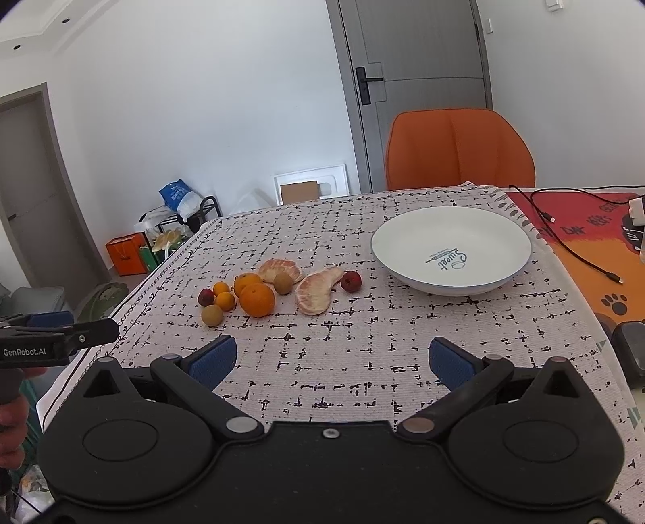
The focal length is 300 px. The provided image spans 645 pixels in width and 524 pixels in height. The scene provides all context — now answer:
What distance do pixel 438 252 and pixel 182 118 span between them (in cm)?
198.6

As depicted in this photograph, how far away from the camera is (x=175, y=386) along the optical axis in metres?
0.067

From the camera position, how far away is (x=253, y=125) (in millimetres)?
1673

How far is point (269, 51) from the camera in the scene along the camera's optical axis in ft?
4.633

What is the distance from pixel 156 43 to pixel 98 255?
1.866 metres

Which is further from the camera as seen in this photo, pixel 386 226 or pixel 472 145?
pixel 472 145

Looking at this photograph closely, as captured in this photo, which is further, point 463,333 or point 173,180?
point 173,180

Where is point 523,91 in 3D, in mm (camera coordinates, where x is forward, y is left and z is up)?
(999, -892, 812)

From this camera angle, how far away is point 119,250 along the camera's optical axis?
2.066m

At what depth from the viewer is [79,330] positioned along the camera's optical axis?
157 millimetres

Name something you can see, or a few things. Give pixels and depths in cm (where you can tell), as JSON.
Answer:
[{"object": "black cable", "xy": [570, 250]}, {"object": "green-brown fruit", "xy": [212, 315], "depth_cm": 33.8}, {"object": "empty white bowl", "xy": [496, 230], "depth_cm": 36.6}, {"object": "orange mat", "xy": [596, 230]}]

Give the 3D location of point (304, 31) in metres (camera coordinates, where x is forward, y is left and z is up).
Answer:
(1.329, 0.147, 1.350)

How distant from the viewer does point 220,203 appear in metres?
1.970

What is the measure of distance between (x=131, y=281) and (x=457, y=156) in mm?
2438

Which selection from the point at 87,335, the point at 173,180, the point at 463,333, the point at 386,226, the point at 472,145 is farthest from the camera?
the point at 173,180

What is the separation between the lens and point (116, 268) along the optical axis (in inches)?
86.44

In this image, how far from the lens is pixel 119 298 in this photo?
1.892 meters

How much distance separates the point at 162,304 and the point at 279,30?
1.710 meters
